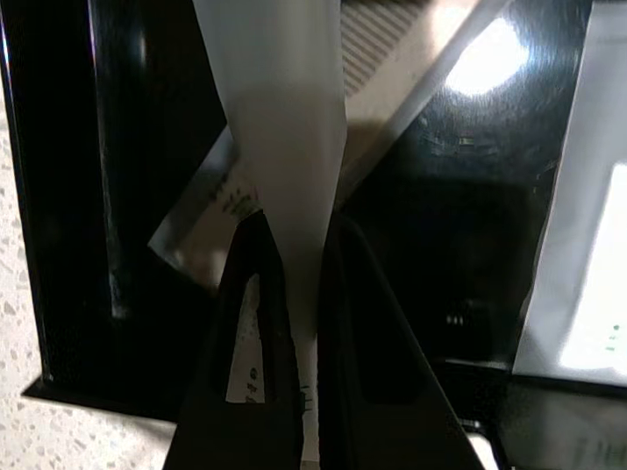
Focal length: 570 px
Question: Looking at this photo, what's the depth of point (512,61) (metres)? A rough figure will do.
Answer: Looks like 0.15 m.

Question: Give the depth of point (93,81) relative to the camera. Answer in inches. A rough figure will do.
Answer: 6 in.

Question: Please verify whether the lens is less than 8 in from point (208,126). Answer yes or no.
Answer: Yes.

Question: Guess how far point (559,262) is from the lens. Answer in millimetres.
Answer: About 160 mm from the camera.

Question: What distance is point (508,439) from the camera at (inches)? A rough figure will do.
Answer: Roughly 6 in.

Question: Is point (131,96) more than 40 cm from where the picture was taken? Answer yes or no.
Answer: No.

